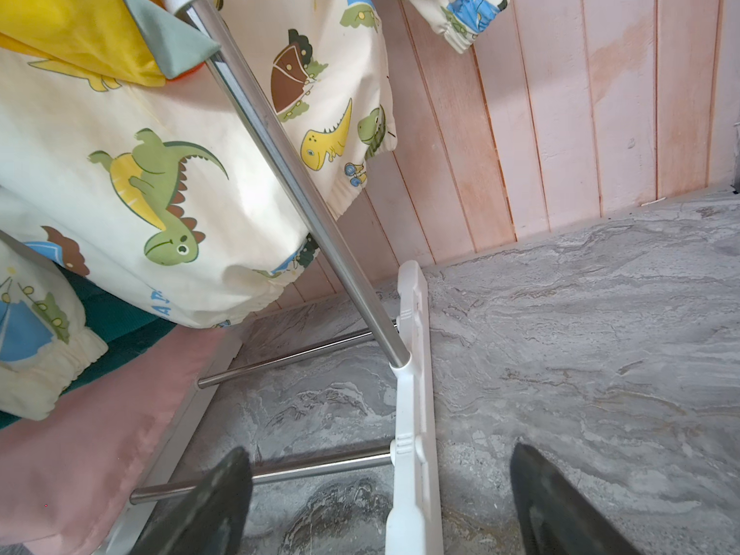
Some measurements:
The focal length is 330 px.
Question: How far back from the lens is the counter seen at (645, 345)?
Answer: 29.3 centimeters

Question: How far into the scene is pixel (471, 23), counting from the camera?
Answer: 26.6 centimeters

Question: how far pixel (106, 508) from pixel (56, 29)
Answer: 39.2 centimeters

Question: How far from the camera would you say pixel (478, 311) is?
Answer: 42.0 centimeters

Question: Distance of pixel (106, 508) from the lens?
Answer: 34.3 centimeters

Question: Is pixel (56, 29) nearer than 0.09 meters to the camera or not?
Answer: no

